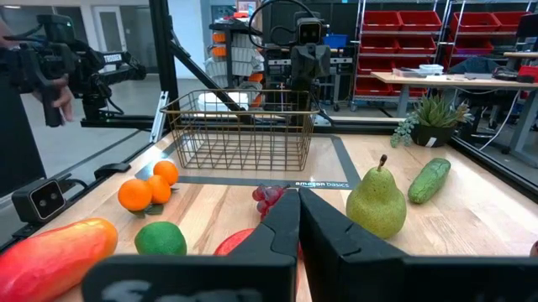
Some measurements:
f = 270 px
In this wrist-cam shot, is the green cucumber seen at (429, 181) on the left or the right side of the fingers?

right

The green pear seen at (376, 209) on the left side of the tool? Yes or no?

no

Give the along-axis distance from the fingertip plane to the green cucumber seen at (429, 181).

29.0 cm

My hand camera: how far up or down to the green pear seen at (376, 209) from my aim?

12.0 cm down

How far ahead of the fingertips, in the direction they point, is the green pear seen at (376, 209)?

18.1 cm

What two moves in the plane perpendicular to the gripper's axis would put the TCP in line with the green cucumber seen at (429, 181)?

24.2 cm right, 13.8 cm down

